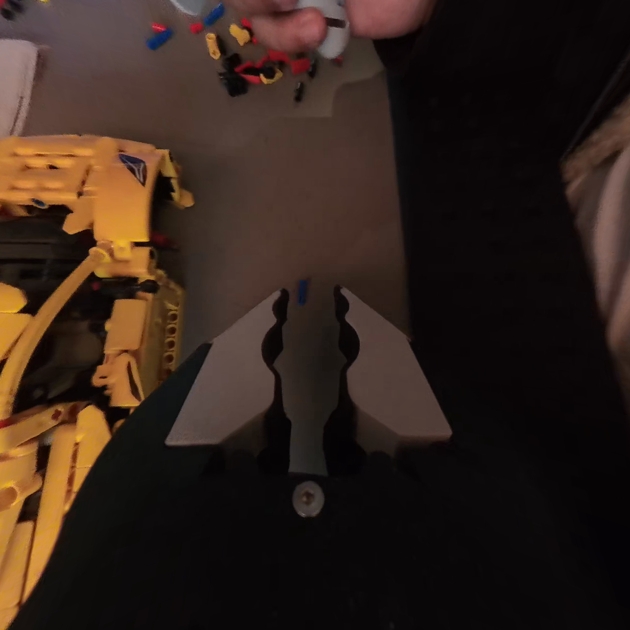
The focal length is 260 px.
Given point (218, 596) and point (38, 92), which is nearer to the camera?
point (218, 596)

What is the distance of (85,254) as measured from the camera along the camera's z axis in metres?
0.126

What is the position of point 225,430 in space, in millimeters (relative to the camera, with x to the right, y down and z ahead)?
(-22, 29, 66)

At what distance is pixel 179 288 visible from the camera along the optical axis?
0.158 metres

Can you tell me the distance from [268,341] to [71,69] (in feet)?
0.934

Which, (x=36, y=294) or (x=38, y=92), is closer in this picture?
(x=36, y=294)

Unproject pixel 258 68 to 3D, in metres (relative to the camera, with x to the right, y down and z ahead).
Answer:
(-0.045, -0.196, 0.210)

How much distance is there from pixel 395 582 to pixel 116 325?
0.135 metres

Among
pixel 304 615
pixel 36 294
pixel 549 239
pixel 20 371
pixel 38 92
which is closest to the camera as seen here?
pixel 304 615

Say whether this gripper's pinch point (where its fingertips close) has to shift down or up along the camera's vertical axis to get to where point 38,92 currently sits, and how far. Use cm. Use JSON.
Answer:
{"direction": "up", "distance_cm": 15.2}

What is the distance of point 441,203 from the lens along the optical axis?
0.171 metres

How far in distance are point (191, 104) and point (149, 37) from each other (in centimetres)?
7.9

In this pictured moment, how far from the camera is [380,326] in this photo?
10.3cm

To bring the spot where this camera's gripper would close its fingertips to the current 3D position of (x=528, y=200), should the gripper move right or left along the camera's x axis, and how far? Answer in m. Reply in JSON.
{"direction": "right", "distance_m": 0.134}

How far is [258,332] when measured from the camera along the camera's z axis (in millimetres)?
99

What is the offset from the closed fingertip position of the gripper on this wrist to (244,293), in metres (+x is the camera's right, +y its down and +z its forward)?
(-0.045, 0.001, 0.016)

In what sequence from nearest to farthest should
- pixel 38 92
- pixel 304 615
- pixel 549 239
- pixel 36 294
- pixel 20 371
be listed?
pixel 304 615 < pixel 20 371 < pixel 36 294 < pixel 549 239 < pixel 38 92

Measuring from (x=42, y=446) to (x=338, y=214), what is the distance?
0.191 metres

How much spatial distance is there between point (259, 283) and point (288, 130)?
0.412 feet

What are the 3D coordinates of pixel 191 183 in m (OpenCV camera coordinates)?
(-0.087, -0.092, 0.186)

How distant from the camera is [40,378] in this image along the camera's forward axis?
0.120 meters

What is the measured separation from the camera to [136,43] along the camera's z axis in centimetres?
21.5

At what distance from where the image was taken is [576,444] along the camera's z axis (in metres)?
0.133

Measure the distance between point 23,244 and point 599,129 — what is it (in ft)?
1.049

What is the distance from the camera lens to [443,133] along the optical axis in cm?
18.3

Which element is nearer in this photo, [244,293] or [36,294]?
[36,294]

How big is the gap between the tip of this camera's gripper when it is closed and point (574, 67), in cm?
21.7
